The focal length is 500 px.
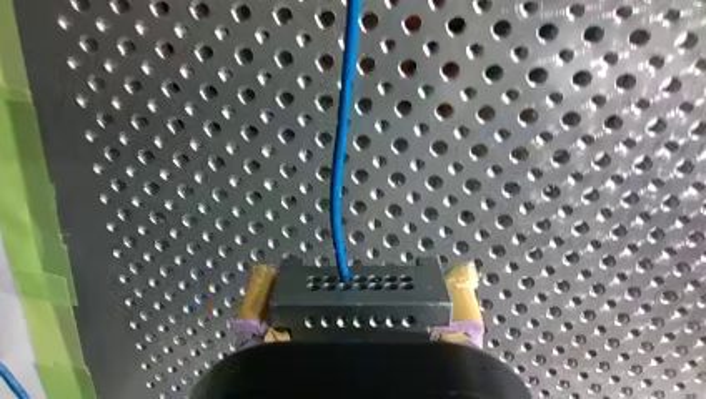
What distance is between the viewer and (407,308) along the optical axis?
11.3cm

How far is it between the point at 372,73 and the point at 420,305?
0.158 metres

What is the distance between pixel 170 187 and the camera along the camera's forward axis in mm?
288

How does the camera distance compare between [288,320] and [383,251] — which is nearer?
[288,320]

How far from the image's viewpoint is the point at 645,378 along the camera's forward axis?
0.318 meters

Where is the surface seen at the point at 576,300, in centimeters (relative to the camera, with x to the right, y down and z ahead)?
(13.1, 5.1, 29.6)

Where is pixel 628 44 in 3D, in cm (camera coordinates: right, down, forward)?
(12.1, -7.5, 22.3)

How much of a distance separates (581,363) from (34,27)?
364mm

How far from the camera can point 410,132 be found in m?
0.255

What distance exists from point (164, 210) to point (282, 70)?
114 mm

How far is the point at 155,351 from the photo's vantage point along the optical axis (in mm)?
358

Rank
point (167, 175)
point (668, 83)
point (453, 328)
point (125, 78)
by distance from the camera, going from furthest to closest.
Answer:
point (167, 175) > point (125, 78) > point (668, 83) > point (453, 328)

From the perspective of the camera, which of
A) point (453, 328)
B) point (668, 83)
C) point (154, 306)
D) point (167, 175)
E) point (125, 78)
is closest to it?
point (453, 328)

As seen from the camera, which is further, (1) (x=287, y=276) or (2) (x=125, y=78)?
(2) (x=125, y=78)

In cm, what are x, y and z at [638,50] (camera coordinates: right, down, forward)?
(12.6, -7.3, 22.4)

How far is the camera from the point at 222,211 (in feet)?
0.959

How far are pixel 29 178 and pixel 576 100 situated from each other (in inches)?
11.97

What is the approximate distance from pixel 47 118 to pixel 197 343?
0.170 m

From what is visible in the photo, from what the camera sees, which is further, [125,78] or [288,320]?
[125,78]

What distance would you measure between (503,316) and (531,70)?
149 mm

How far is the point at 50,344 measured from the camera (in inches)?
14.46

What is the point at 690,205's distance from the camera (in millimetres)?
257

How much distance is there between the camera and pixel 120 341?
0.357 m
